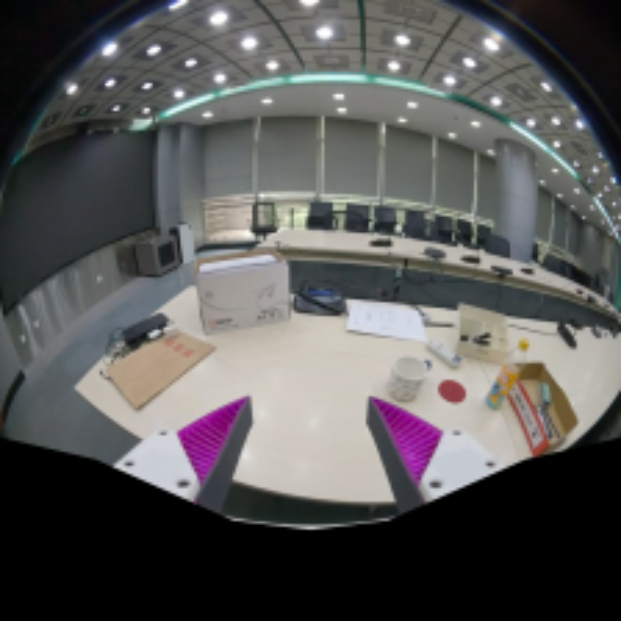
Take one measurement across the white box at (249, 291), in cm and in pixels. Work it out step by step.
Real size ≈ 30.2 cm
Edges: (198, 298), (286, 287)
Size in the image = sqrt((286 - 198)^2 + (298 - 287)^2) = 89 px
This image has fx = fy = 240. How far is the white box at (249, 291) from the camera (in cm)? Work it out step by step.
Depth = focal length * real size / size in the image = 240 * 30.2 / 89 = 81.4 cm
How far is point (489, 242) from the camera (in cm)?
290.1
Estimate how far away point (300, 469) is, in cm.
39.5
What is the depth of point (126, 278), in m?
3.204
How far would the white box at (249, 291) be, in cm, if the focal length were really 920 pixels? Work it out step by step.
Depth = focal length * real size / size in the image = 920 * 30.2 / 89 = 312.2 cm
